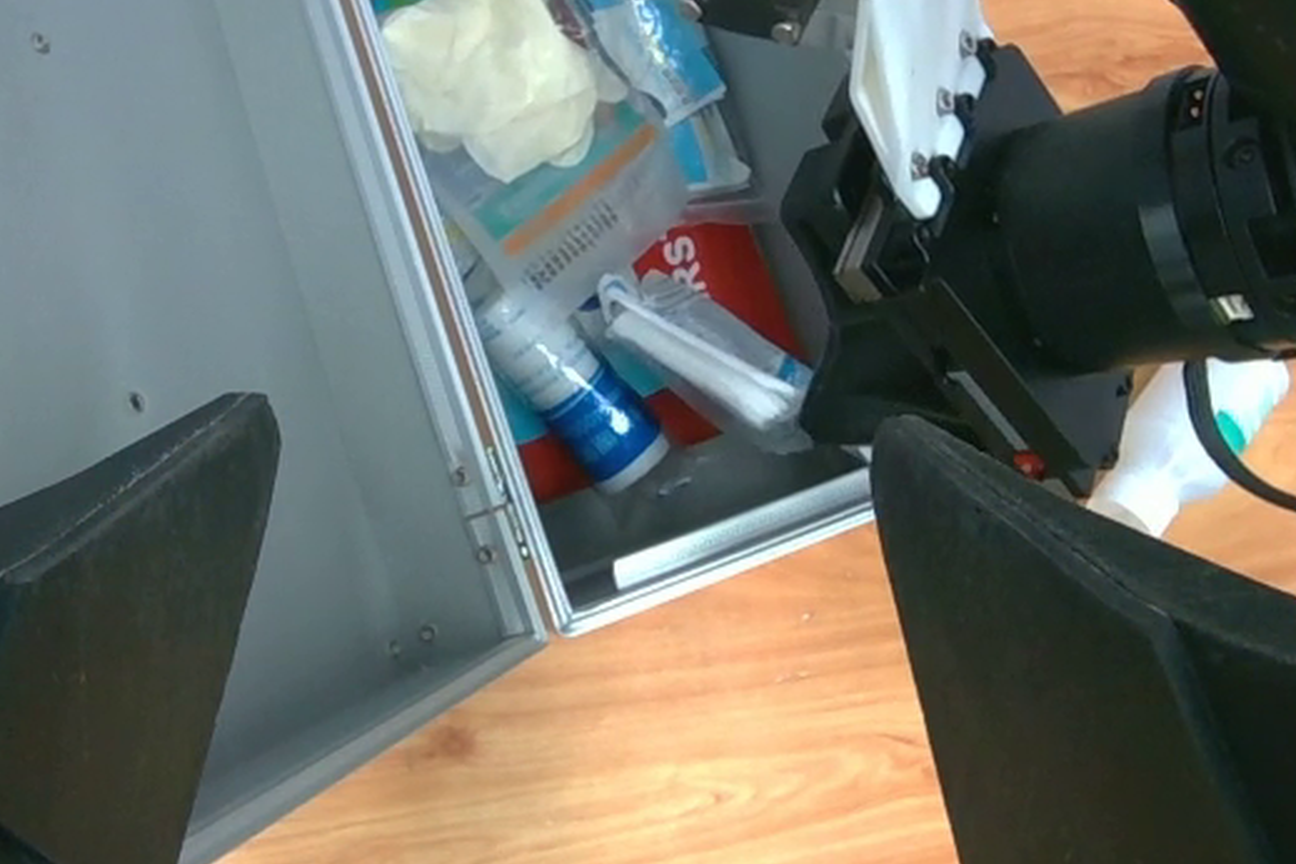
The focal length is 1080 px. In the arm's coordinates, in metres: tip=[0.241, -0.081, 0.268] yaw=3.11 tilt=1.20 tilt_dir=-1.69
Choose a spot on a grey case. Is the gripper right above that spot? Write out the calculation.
Grey case: pixel (66, 216)
Where the gripper would land: (450, 528)
Offset right in the picture ≈ -0.093 m
Offset up in the picture ≈ 0.058 m
Picture right, in the arm's axes = (cos(yaw), sin(yaw)) = (cos(3.11), sin(3.11)) = (-1.000, 0.032)
Picture up, in the arm's axes = (-sin(yaw), cos(yaw)) = (-0.032, -1.000)
Move = offset right * picture right + offset up * picture up = -0.093 * (-1.000, 0.032) + 0.058 * (-0.032, -1.000) = (0.091, -0.061) m
New position = tip + move = (0.241, -0.081) + (0.091, -0.061) = (0.332, -0.142) m
Distance to move = sqrt(0.091^2 + (-0.061)^2) = 0.110 m
Lined up (within 0.02 m)? 0.110 >= 0.02, so no
